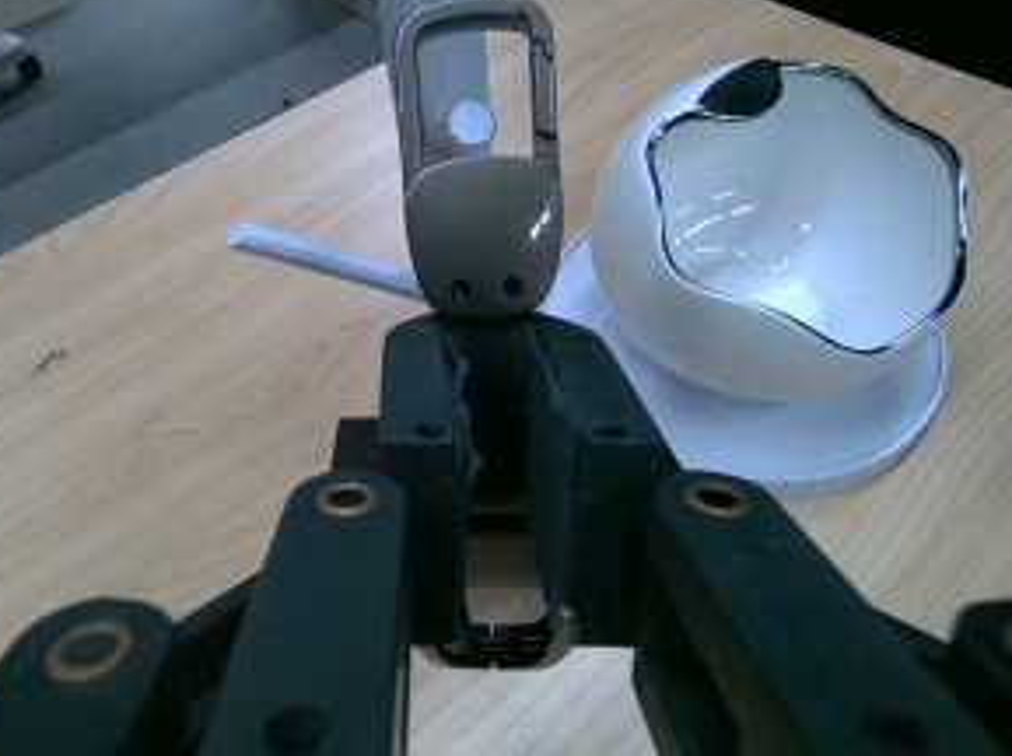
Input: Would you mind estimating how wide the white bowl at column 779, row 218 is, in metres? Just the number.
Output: 0.135
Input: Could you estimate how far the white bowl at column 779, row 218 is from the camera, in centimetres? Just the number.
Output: 33.4
